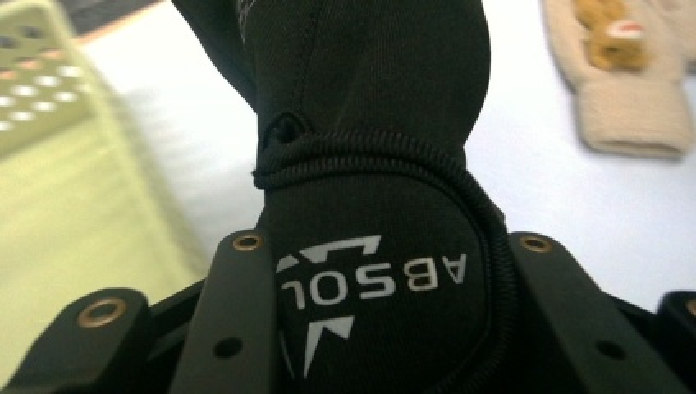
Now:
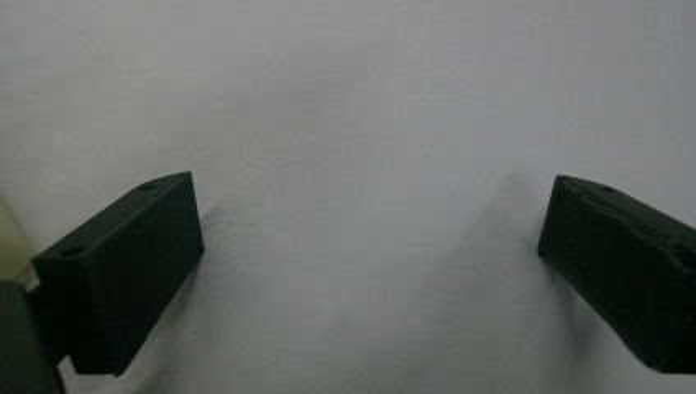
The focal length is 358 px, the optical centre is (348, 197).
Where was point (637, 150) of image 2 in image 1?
out of view
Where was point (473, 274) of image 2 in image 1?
out of view
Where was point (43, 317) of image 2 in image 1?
on the gripper
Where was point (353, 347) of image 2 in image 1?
out of view
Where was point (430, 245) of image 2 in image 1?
out of view
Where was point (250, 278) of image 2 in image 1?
out of view
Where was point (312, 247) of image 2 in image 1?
out of view
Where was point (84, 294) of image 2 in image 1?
on the gripper
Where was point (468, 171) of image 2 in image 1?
out of view
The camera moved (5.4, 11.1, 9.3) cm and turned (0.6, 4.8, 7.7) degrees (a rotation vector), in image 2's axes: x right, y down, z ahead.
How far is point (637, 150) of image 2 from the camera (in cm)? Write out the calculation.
Match in image 1: out of view, so can't triangulate
Estimated depth ≈ 11.4 cm
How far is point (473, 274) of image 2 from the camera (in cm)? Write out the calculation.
Match in image 1: out of view, so can't triangulate
Estimated depth ≈ 9.6 cm
